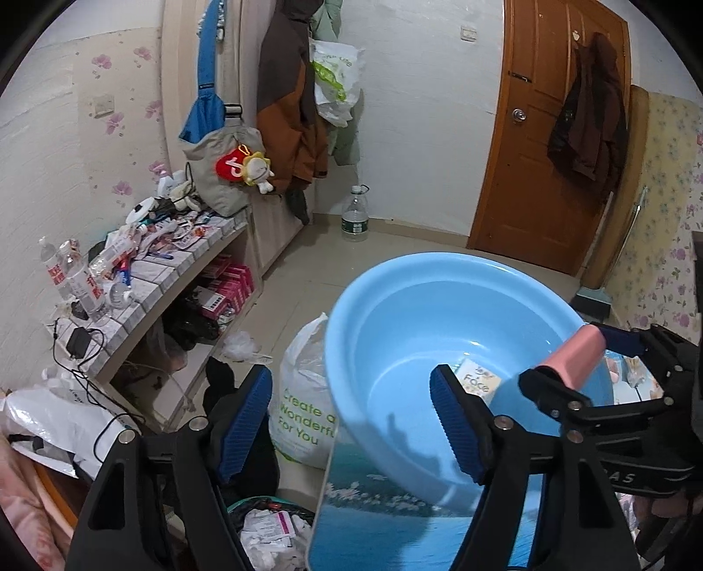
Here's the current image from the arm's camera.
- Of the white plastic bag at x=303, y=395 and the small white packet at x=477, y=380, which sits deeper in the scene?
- The white plastic bag.
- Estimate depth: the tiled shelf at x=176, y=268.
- 63.5 cm.
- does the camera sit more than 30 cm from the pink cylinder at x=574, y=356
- No.
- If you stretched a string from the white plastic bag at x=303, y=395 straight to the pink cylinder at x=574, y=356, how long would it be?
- 55.3 cm.
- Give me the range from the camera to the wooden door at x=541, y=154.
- 109.0 cm.
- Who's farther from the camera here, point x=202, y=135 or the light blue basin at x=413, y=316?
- Point x=202, y=135.
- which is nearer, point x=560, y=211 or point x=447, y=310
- Point x=447, y=310.
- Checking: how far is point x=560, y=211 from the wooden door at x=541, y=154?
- 39.3 cm.
